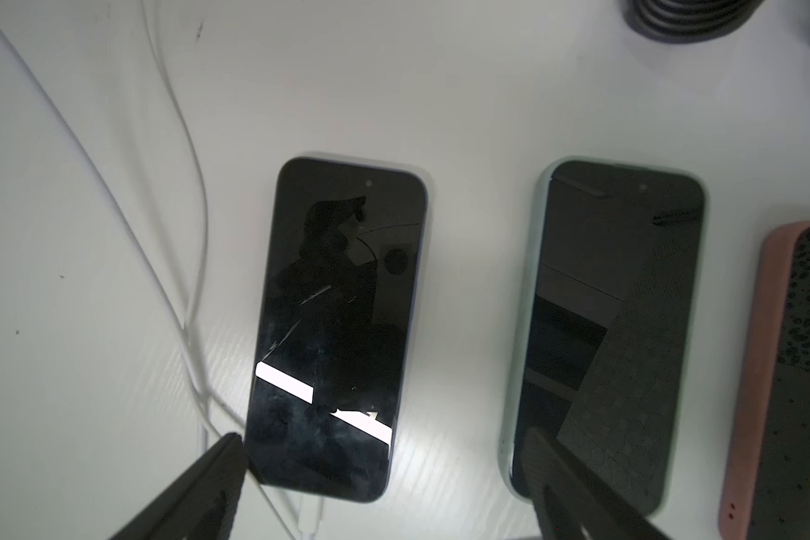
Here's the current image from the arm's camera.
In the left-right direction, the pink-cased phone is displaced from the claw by 164 millimeters right.
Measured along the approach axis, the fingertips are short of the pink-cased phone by 27 millimeters.
